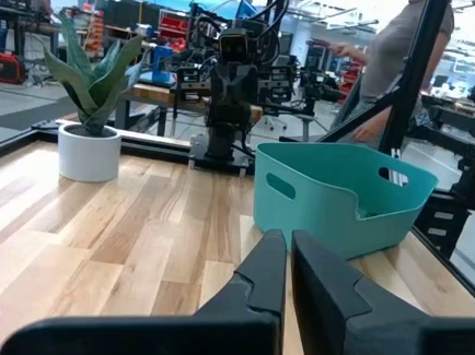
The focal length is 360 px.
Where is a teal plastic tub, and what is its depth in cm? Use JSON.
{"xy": [323, 192], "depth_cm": 43.4}
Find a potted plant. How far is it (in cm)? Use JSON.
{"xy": [97, 84], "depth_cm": 53.8}
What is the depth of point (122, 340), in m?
0.035
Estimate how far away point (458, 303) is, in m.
0.455
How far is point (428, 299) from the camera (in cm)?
45.0
